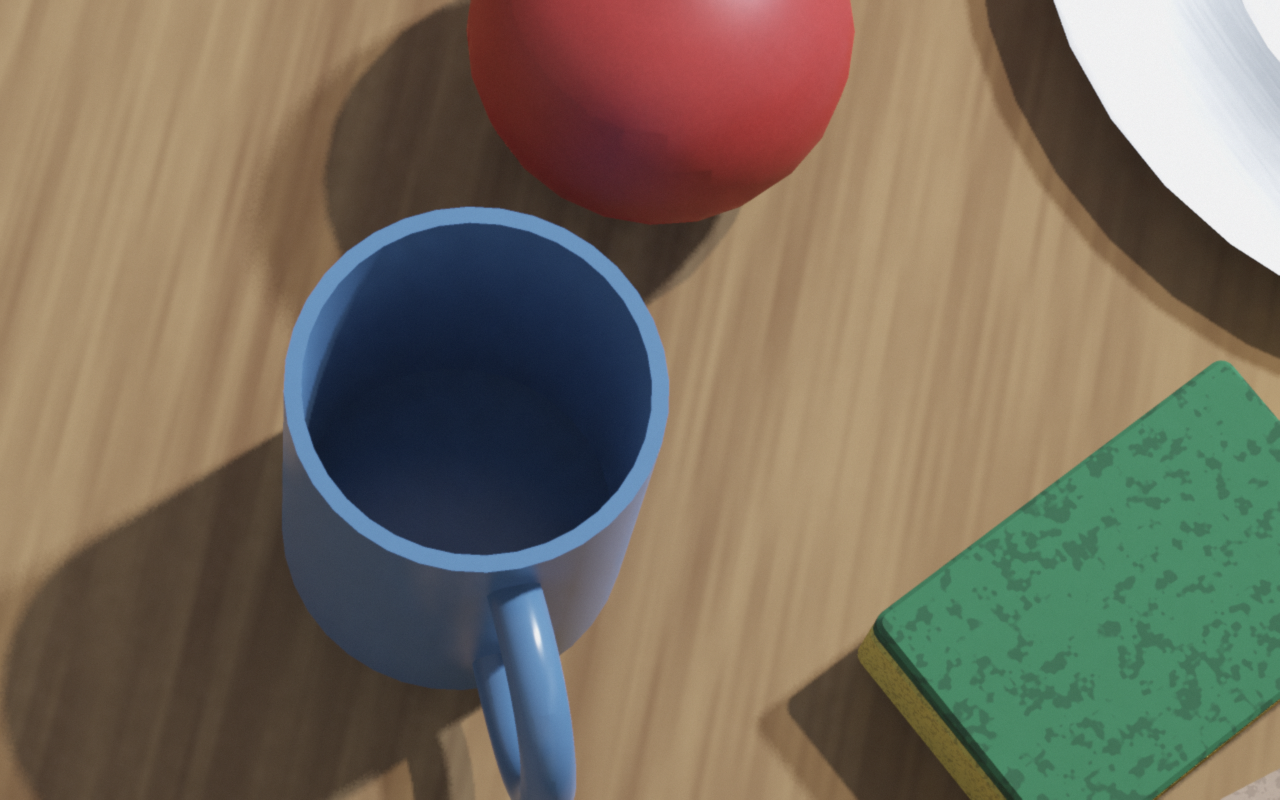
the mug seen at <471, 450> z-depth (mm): 710
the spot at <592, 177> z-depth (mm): 691
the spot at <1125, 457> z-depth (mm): 700
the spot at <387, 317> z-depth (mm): 676
